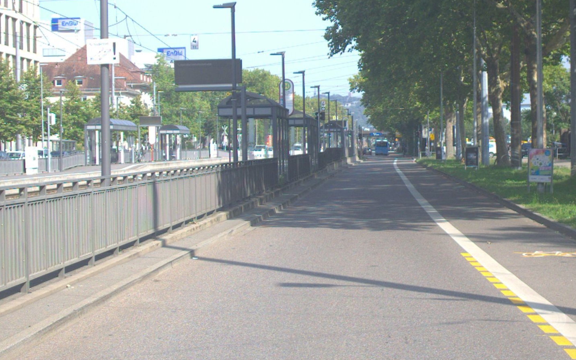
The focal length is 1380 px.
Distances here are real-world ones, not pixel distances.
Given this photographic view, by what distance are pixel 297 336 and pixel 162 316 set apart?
1727 millimetres

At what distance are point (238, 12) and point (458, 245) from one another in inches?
466

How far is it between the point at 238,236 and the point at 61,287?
33.1 feet

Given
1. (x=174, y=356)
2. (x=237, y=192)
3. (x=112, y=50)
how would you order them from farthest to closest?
(x=237, y=192) > (x=112, y=50) > (x=174, y=356)

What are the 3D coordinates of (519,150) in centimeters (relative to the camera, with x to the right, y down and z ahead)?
(1171, -146, 6977)

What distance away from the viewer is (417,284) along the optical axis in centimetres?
1605

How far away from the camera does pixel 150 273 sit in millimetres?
15913

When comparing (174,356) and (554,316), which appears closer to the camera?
(174,356)

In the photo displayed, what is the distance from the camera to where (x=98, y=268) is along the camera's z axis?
1545cm

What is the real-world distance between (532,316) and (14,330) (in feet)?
16.6

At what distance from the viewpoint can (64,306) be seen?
492 inches

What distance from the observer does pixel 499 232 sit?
2548cm

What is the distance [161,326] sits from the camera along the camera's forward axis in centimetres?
1217

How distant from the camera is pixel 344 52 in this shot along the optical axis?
181 ft

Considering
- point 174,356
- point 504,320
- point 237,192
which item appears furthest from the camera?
point 237,192

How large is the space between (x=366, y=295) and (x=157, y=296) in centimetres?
225

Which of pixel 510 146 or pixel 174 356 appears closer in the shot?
pixel 174 356

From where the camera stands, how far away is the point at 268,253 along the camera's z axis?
20524 mm

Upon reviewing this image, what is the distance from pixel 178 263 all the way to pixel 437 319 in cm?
535

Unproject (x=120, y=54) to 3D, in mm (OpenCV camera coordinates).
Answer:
(-2050, -1527, 16936)

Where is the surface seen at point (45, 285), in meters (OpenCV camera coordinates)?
(-2.21, 0.96, 12.65)

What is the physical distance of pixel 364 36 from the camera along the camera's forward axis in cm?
5501
